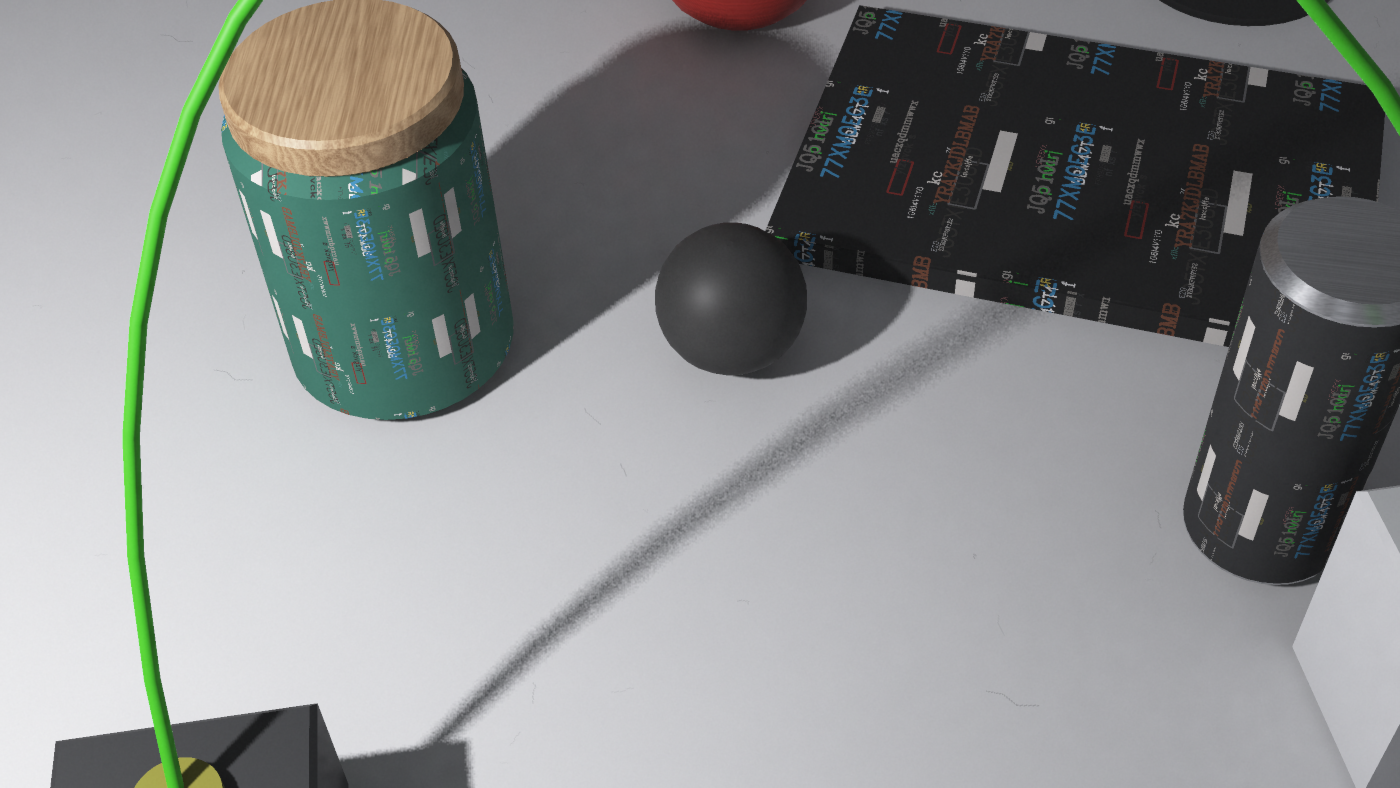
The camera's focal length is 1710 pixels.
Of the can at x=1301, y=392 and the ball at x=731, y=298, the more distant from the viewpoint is the ball.
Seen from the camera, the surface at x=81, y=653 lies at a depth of 57 cm.
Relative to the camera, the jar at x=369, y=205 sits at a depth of 55 cm.
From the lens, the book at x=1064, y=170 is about 70 cm away.
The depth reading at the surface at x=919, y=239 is 68 cm.
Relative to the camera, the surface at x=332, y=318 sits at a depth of 59 cm.
